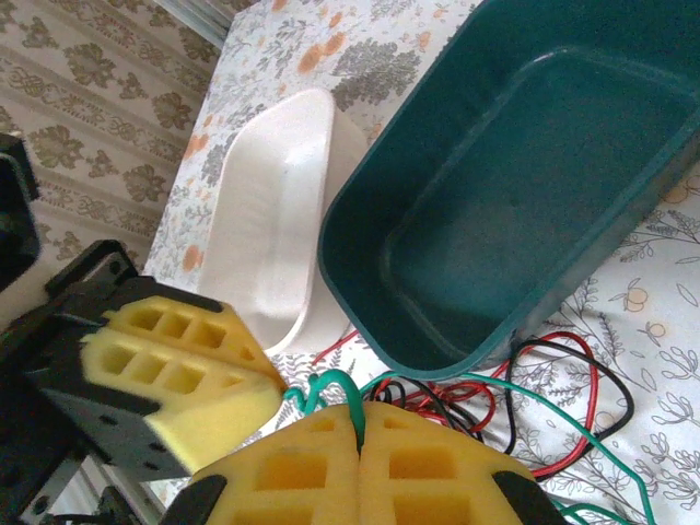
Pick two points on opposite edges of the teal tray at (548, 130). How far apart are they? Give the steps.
True size ≈ 16.3 cm
Edges: (424, 76), (615, 248)
Apparent size = sqrt((615 - 424)^2 + (248 - 76)^2) = 257 px
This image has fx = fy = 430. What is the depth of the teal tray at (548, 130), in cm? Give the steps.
Depth = focal length * true size / apparent size = 430 * 16.3 / 257 = 27.3 cm
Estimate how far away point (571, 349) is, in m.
0.235
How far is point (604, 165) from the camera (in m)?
0.258
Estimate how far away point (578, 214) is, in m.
0.260
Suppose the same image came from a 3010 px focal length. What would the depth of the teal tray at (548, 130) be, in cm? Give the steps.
Depth = focal length * true size / apparent size = 3010 * 16.3 / 257 = 190.9 cm
